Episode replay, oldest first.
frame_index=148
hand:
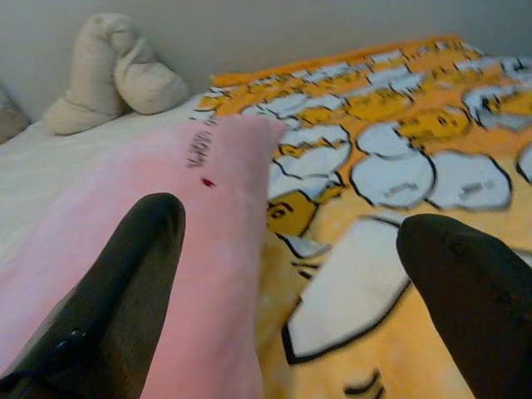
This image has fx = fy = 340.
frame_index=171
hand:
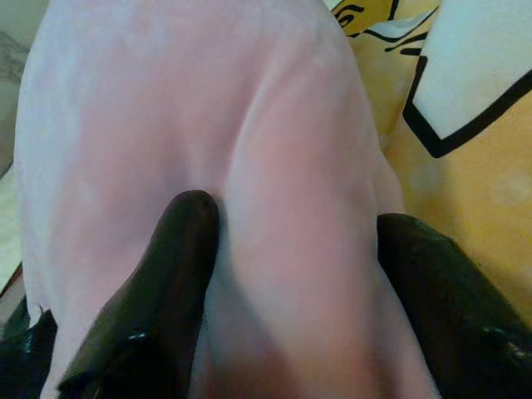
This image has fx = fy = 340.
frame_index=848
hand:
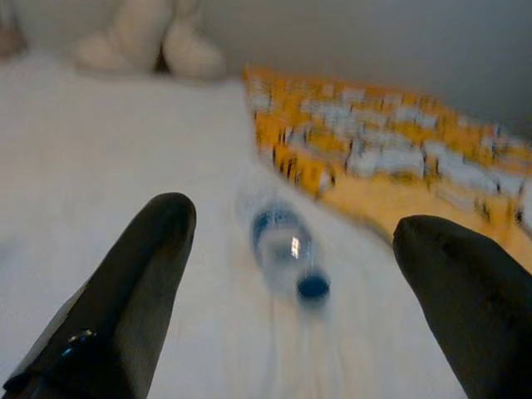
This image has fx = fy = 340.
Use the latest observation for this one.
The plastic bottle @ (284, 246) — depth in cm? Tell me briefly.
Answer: That's 33.6 cm.
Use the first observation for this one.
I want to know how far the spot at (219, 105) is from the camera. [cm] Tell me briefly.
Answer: Its depth is about 91.2 cm.
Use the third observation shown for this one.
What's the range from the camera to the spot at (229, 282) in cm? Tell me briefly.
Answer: About 33.9 cm from the camera.
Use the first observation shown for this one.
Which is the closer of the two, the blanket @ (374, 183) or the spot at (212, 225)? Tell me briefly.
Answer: Should be the spot at (212, 225).
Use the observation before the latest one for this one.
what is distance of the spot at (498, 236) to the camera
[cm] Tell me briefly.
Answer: Roughly 9.1 cm from the viewpoint.
